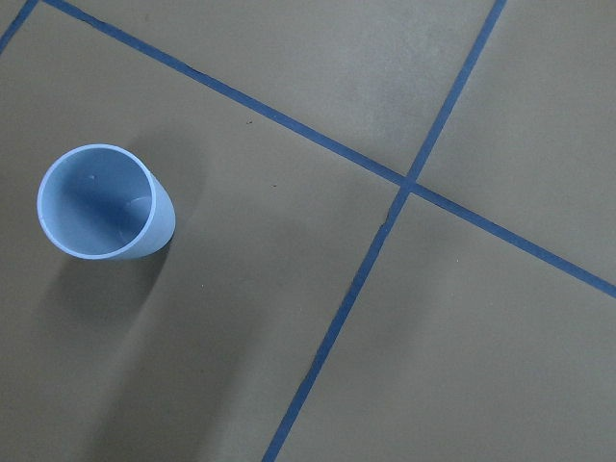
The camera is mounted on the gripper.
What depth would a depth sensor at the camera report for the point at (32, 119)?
Looks like 0.409 m.
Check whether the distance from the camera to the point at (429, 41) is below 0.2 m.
No
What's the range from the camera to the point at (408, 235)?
0.413 m from the camera.
